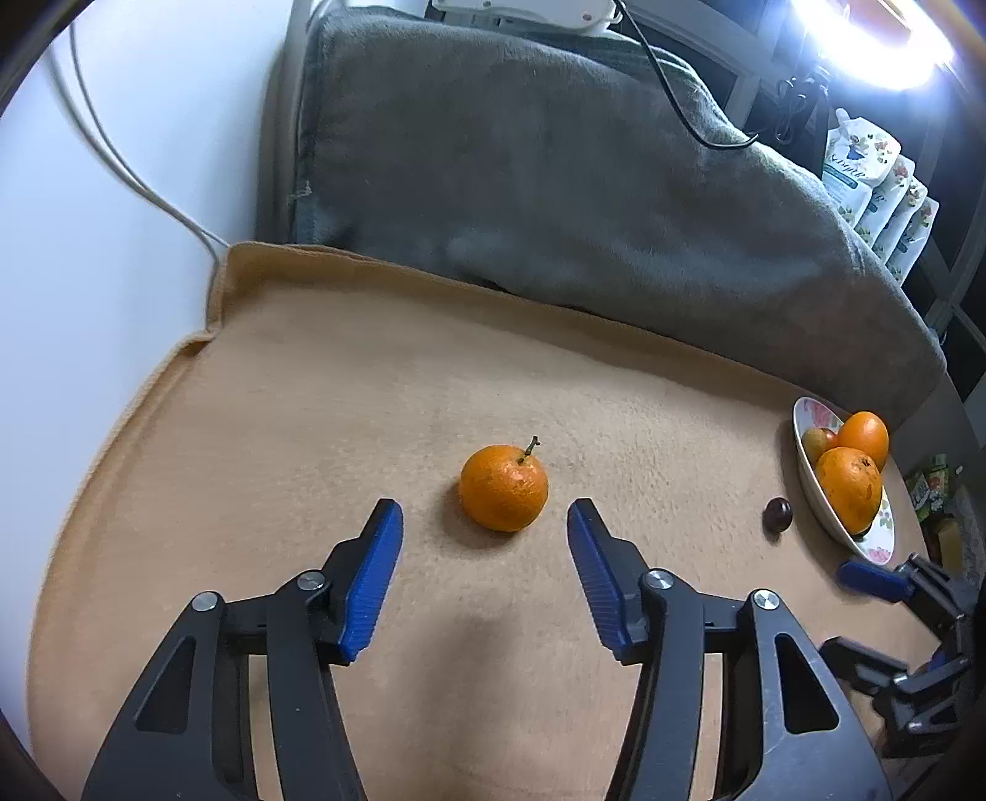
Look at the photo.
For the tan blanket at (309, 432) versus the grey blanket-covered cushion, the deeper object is the grey blanket-covered cushion.
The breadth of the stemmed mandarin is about 3.6 cm.
